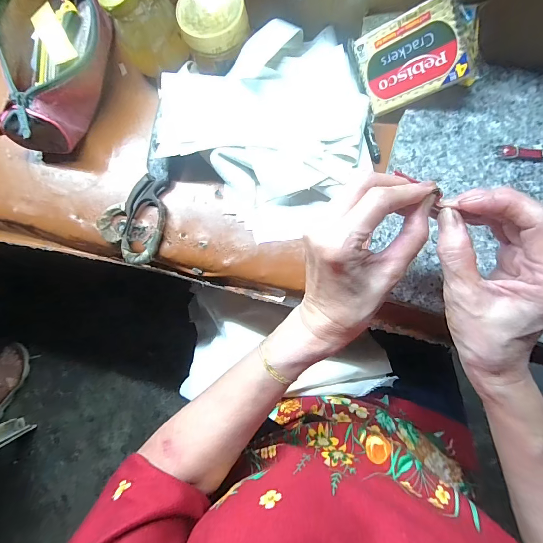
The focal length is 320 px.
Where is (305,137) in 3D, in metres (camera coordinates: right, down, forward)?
(0.034, -0.134, 0.314)

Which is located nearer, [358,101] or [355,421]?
[358,101]

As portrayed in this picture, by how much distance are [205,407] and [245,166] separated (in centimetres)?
22.5

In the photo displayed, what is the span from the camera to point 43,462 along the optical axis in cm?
92.4

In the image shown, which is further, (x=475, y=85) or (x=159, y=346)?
(x=159, y=346)

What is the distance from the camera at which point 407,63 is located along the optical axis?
0.30 metres

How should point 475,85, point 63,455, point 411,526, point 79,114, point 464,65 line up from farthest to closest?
point 63,455, point 79,114, point 475,85, point 464,65, point 411,526

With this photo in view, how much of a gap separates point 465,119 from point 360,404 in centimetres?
34.3

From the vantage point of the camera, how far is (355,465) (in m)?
0.27

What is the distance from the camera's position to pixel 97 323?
969mm

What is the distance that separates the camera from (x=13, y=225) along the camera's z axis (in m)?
0.38

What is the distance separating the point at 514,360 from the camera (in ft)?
0.67

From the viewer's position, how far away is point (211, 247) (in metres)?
0.34

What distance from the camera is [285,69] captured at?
33.2cm

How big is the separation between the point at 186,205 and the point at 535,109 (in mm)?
371

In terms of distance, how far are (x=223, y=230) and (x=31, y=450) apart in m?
1.04

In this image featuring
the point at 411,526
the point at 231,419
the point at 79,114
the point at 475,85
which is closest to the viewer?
the point at 411,526

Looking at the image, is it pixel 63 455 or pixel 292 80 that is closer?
pixel 292 80

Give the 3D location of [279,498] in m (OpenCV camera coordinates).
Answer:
(0.005, 0.149, 0.215)

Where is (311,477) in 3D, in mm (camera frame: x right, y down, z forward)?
(30, 150, 238)

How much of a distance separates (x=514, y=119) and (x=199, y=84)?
1.059 feet

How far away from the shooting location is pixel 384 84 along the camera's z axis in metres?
0.32

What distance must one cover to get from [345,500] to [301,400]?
0.19 meters
